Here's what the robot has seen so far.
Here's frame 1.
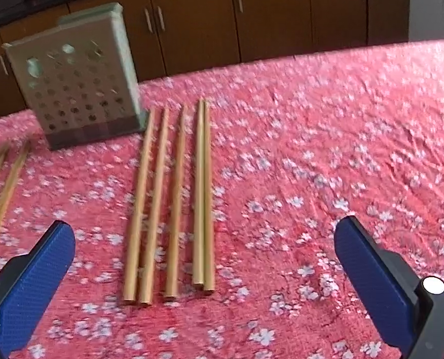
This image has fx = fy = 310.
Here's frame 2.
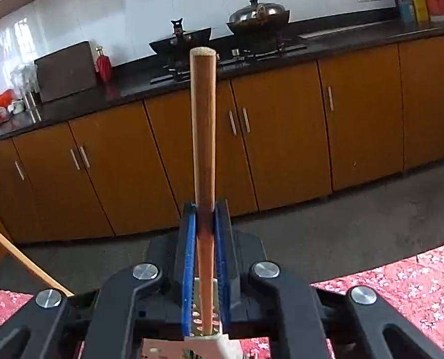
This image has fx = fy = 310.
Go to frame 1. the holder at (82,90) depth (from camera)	306mm
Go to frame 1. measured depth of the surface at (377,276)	79mm
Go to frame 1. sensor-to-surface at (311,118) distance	338mm
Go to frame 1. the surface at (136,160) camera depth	314mm
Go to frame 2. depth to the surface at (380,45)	1157mm
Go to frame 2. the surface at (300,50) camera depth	1248mm
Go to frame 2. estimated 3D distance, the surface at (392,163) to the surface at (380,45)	611mm
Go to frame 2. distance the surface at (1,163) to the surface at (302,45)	1686mm
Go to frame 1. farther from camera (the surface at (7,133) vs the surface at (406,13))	the surface at (406,13)
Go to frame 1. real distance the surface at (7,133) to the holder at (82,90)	200mm
